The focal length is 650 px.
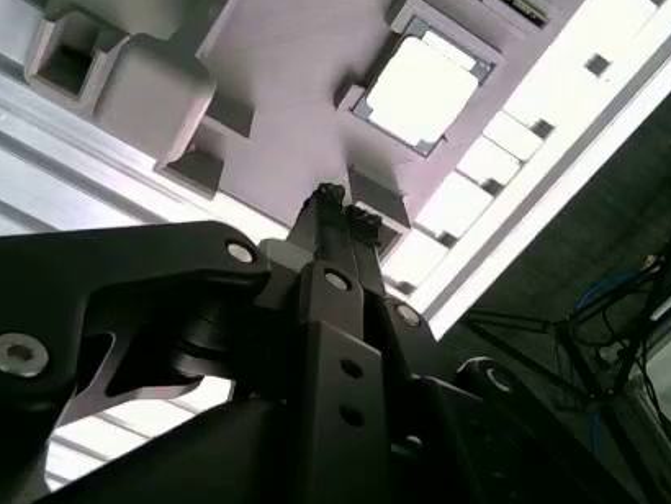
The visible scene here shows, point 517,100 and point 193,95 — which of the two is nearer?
point 193,95

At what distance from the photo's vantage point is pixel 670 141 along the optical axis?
50.11 inches

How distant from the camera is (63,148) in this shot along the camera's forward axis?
0.346m

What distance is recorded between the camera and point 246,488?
0.072 metres

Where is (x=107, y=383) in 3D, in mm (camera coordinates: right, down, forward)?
(-37, 21, 101)

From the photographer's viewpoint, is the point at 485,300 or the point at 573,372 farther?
the point at 485,300

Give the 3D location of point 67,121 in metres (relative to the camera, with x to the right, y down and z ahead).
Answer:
(-0.143, -0.070, 0.339)

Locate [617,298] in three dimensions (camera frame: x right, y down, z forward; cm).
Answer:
(55.1, 9.3, 131.2)

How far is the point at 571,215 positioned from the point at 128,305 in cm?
134.6

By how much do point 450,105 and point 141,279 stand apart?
256 millimetres

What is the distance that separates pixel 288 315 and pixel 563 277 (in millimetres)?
1396

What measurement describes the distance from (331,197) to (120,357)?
0.284 ft

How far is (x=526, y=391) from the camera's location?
0.122 metres

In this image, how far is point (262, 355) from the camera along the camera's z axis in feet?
0.352

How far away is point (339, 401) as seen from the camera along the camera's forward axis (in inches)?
3.35

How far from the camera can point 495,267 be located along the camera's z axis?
1.309ft

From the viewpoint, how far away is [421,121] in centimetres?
32.8

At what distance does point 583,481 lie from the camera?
10.0 cm

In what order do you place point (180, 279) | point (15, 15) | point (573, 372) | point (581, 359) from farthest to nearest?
point (573, 372) → point (581, 359) → point (15, 15) → point (180, 279)

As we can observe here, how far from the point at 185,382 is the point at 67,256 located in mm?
32

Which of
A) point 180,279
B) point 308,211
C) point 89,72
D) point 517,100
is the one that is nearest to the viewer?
point 180,279

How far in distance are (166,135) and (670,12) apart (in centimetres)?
26.6

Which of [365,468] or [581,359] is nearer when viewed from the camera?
[365,468]
